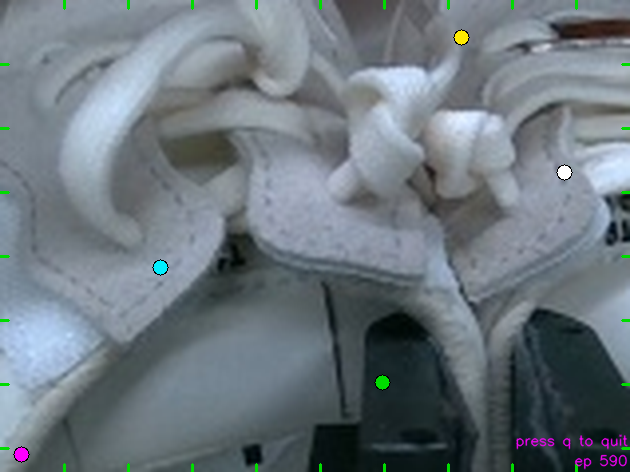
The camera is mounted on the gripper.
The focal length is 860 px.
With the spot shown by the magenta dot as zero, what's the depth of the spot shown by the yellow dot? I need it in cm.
5.0
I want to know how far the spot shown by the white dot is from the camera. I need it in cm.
10.7
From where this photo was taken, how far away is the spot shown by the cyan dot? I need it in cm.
9.9
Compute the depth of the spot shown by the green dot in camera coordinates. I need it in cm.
8.7
